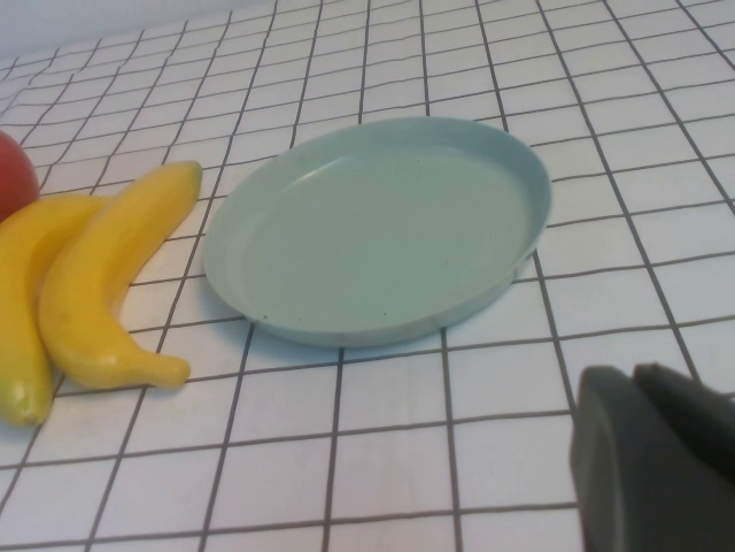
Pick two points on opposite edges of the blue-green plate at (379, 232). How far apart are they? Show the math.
True span ≈ 19.4 cm
Opposite edges: (206, 273), (550, 193)
Span in the image = √((550 − 206)² + (273 − 193)²) = 353 px
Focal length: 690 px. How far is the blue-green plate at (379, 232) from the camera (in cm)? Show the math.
Depth = focal length × true span ÷ span in the image = 690 × 19.4 ÷ 353 = 37.9 cm
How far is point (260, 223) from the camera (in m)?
0.437
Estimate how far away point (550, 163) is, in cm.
42.8
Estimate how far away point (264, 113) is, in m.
0.566
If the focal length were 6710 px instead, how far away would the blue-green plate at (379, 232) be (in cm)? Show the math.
Depth = focal length × true span ÷ span in the image = 6710 × 19.4 ÷ 353 = 368.8 cm
